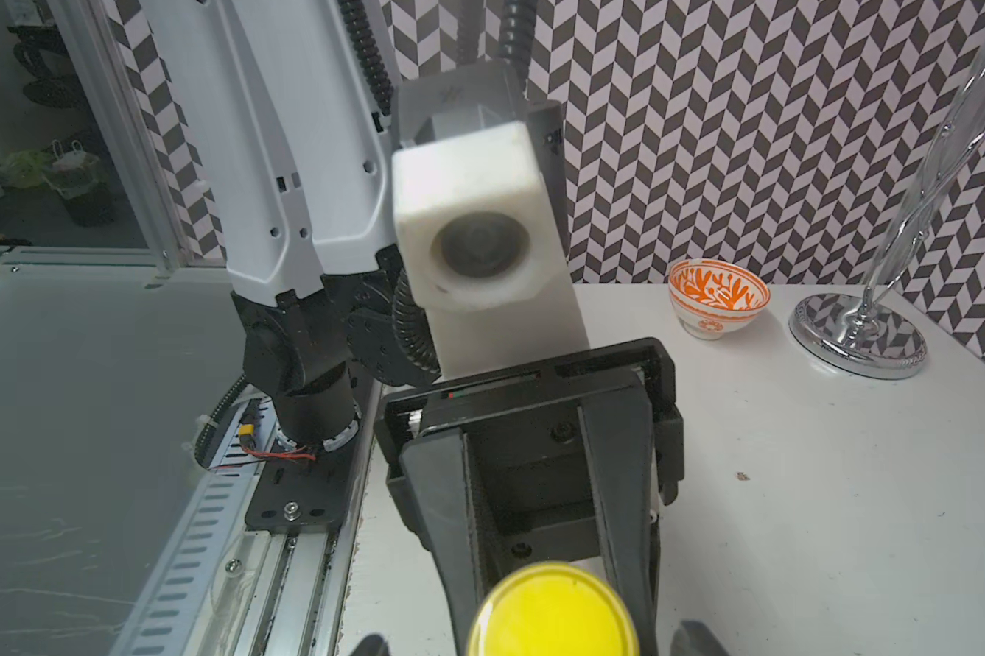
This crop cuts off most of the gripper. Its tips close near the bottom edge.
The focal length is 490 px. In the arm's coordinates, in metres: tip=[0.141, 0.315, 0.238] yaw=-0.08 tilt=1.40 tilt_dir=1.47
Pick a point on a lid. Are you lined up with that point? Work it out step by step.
Lid: at (552, 651)
Going straight down, the gripper lands at: (508, 653)
Error right in the image ≈ 0.008 m
Error up in the image ≈ -0.001 m
Image right, in the arm's axes = (cos(yaw), sin(yaw)) = (cos(-0.08), sin(-0.08)) = (0.997, -0.080)
Image up, in the arm's axes = (-sin(yaw), cos(yaw)) = (0.080, 0.997)
Move = error right · image right + error up · image up = 0.008 · (0.997, -0.080) + (-0.001) · (0.080, 0.997) = (0.008, -0.002) m
New position = tip + move = (0.141, 0.315) + (0.008, -0.002) = (0.149, 0.313) m
Distance to move = √(0.008² + (-0.002)²) = 0.008 m
Lined up (within 0.02 m)? 0.008 < 0.02, so yes
